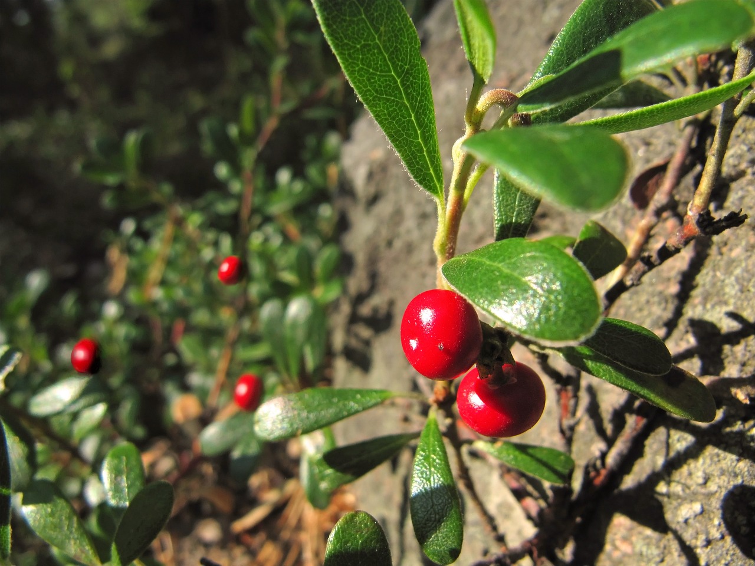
Between the red berry near (501, 403) and the green leaf near (557, 162), the one closer to the camera is the green leaf.
Between the point at (567, 319) and the point at (683, 345), the one closer to the camera is the point at (567, 319).
Seen from the camera, the point at (499, 405) lies at a depth of 0.079 meters.
